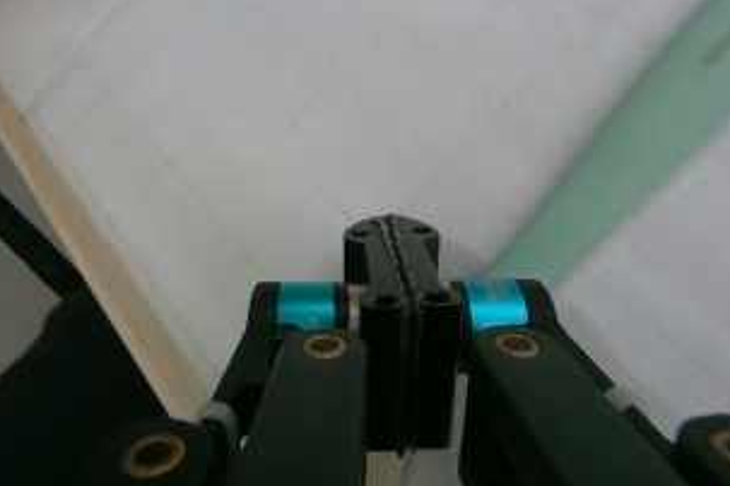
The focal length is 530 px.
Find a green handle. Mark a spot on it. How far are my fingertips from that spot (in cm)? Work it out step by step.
Where the fingertips would meet: at (374, 272), depth ≈ 11.2 cm
Green handle: at (666, 109), depth ≈ 10.4 cm
Forward = object depth - fingertip depth = 10.4 - 11.2 = -0.8 cm
Right of the fingertips ≈ 5.8 cm
Down from the fingertips ≈ -3.3 cm
Straight-line distance = √(forward² + right² + down²) = √((-0.8)² + 5.8² + (-3.3)²) = 6.7 cm
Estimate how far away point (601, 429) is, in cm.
5.3
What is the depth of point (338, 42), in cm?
13.7
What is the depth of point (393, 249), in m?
0.091
